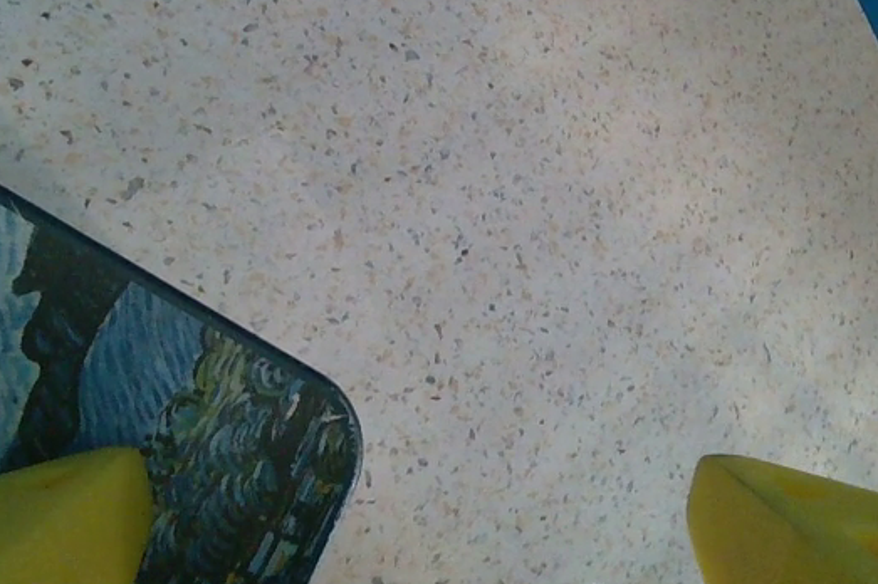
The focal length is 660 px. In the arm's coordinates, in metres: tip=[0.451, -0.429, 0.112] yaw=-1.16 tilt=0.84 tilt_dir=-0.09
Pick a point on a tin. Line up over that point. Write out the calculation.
Tin: pixel (73, 365)
Where the gripper would land: (360, 473)
Gap right in the picture ≈ -0.047 m
Gap up in the picture ≈ 0.016 m
Picture right, in the arm's axes = (cos(yaw), sin(yaw)) = (cos(-1.16), sin(-1.16)) = (0.399, -0.917)
Picture up, in the arm's axes = (-sin(yaw), cos(yaw)) = (0.917, 0.399)
Move = gap right × picture right + gap up × picture up = -0.047 × (0.399, -0.917) + 0.016 × (0.917, 0.399) = (-0.004, 0.049) m
Goal = tip + move = (0.451, -0.429) + (-0.004, 0.049) = (0.447, -0.380) m
Distance to move = √((-0.004)² + 0.049²) = 0.049 m
Lined up before the move (within 0.02 m)? 0.049 ≥ 0.02, so no
